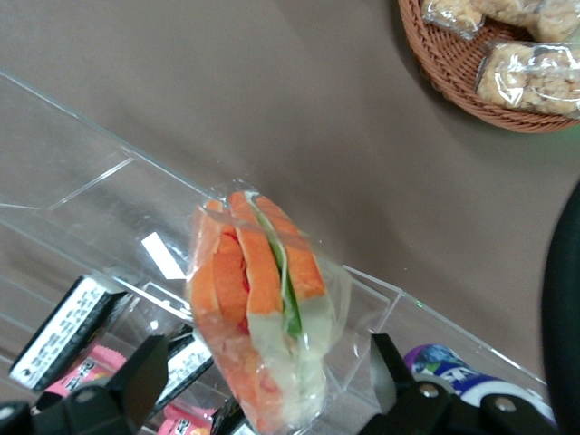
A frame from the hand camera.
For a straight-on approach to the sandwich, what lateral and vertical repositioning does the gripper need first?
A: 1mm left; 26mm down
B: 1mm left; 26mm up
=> B
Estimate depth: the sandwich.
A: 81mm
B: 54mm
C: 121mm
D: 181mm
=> C
